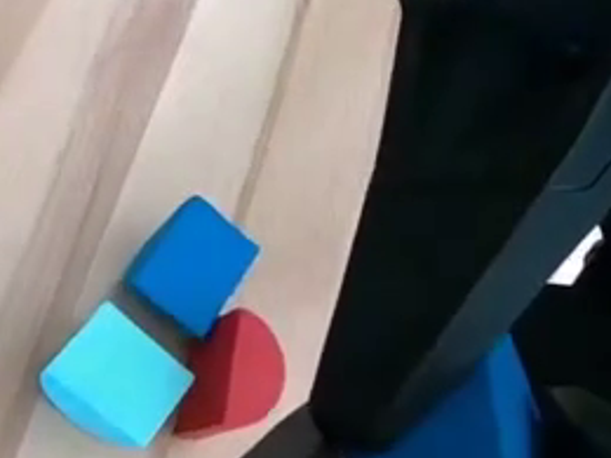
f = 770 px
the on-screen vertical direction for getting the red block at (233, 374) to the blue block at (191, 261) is up
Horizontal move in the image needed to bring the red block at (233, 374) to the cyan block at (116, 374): left.
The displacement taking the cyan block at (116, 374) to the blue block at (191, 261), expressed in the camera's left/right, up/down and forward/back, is 17 mm right, 34 mm up and 24 mm forward.
